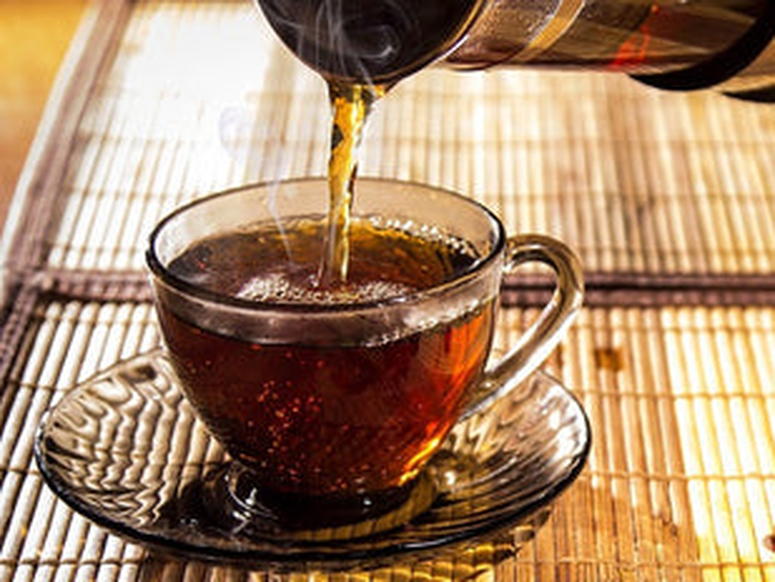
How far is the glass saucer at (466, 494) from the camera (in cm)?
80.6
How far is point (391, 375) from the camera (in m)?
0.79
